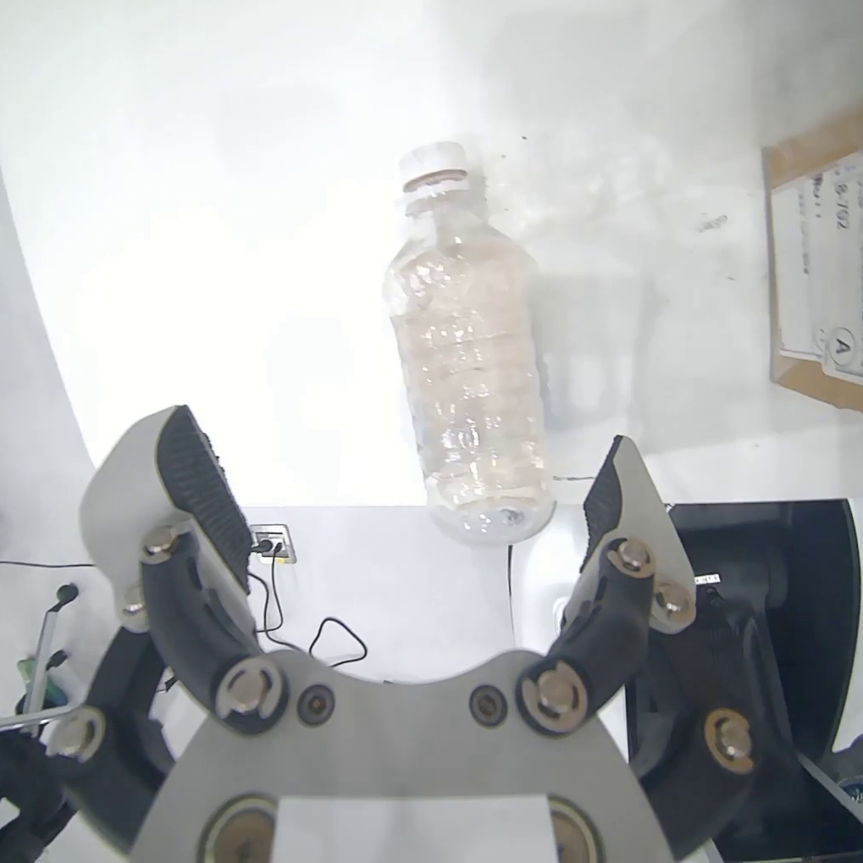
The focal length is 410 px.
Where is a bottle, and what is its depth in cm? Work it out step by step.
Location: (467, 366)
Endpoints: (445, 141), (483, 543)
Apparent span = sqrt((483 - 445)^2 + (543 - 141)^2) = 404 px
Actual span ≈ 18.1 cm
Depth = focal length * actual span / apparent span = 410 * 18.1 / 404 = 18.4 cm
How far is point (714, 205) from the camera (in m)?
0.180
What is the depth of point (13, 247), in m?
0.990
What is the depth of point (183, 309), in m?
0.257
